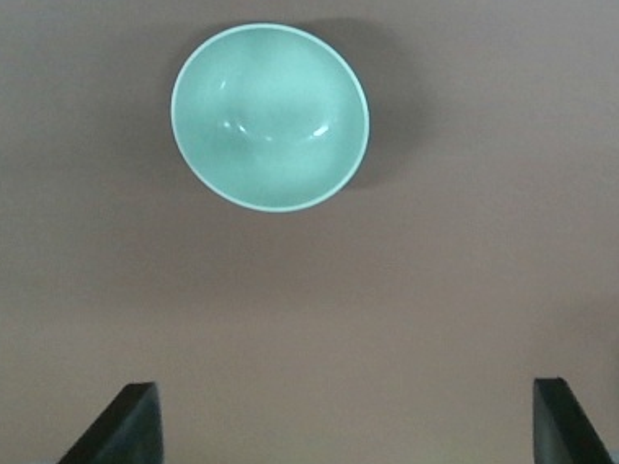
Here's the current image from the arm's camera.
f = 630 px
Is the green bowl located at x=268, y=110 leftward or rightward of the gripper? Confirmed: left.
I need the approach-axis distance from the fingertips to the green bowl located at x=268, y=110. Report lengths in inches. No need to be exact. 12 inches more.
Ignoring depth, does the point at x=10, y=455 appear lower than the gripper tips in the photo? Yes.
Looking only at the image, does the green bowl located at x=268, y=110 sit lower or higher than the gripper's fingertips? In the image, the green bowl located at x=268, y=110 appears higher than the gripper's fingertips.
